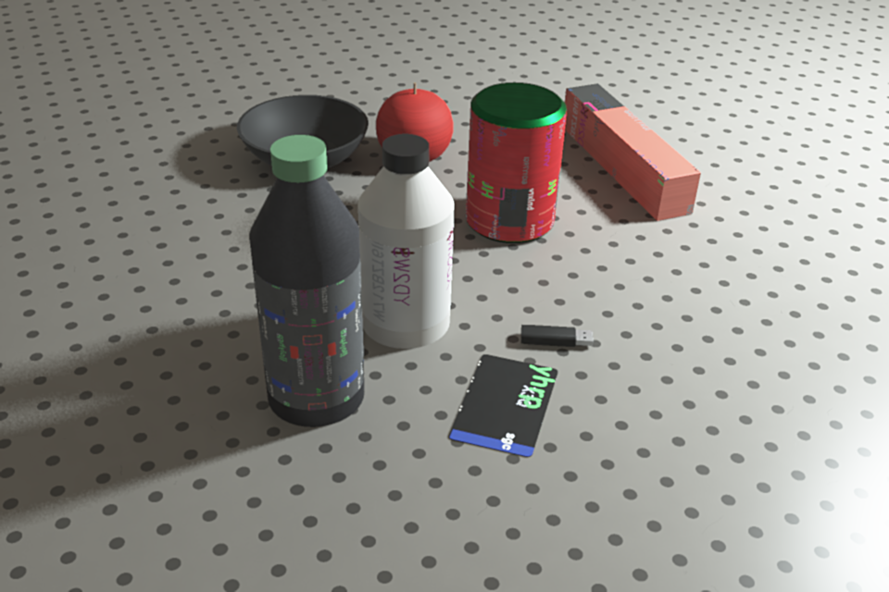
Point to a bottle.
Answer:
(307, 290)

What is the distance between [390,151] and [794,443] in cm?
31.5

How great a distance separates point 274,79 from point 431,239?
0.467m

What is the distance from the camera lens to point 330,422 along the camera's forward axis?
24.65 inches

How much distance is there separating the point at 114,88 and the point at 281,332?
53.9 centimetres

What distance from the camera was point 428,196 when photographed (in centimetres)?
63.3

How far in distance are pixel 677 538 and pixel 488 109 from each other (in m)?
0.347

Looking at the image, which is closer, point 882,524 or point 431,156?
point 882,524

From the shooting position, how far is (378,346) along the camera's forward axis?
69.0 cm

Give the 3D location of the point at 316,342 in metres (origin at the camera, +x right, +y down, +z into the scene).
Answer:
(-0.076, 0.028, 0.584)

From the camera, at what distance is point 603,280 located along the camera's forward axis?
0.759 metres

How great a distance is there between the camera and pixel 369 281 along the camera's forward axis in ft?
2.190

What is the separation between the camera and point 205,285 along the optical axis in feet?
2.435

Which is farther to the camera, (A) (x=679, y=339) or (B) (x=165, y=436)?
(A) (x=679, y=339)

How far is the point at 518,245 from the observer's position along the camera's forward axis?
2.608 feet

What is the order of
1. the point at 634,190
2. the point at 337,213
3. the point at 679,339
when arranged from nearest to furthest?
the point at 337,213 < the point at 679,339 < the point at 634,190

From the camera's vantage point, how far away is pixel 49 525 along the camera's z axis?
55.8 centimetres

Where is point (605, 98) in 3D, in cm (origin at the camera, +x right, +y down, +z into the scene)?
(15.0, -18.4, 91.9)
